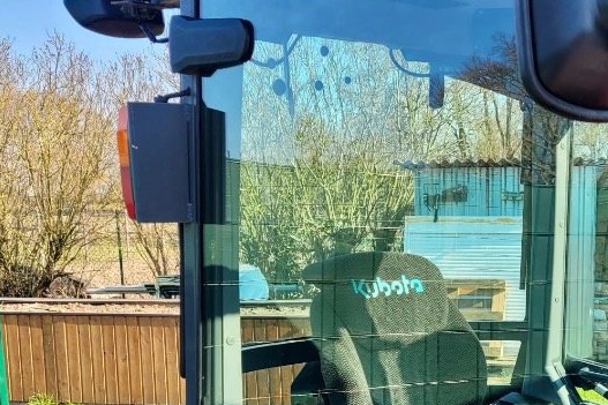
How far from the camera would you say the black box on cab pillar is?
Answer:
Around 6.0 feet.
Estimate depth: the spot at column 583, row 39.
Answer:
Around 3.7 feet.
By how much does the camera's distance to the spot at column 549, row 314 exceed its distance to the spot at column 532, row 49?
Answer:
Around 1.2 feet.
